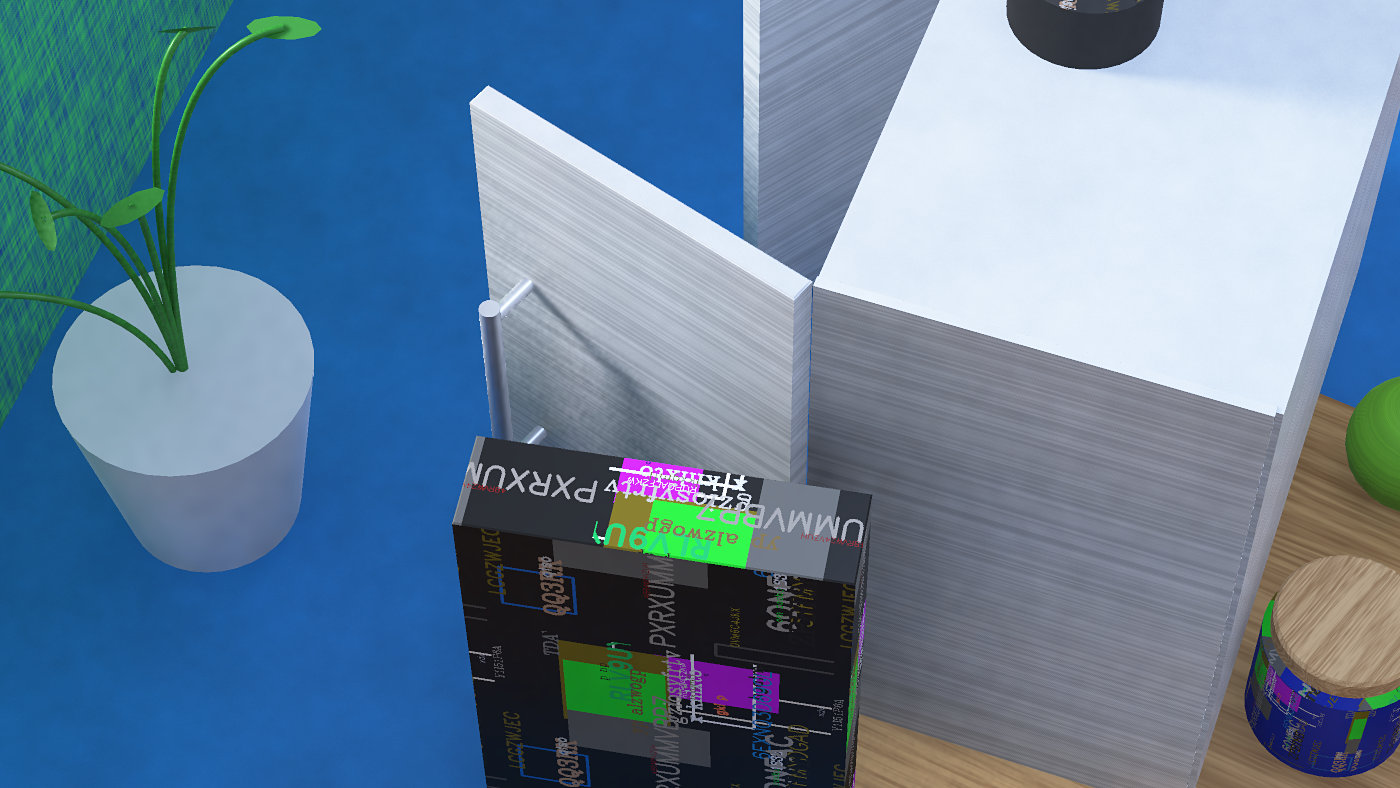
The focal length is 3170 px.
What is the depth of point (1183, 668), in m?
1.604
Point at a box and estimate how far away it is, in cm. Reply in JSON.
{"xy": [659, 622], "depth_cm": 152.7}
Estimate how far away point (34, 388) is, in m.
1.893
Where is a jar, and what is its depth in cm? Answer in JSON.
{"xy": [1329, 668], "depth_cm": 165.7}
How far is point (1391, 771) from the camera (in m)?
1.732
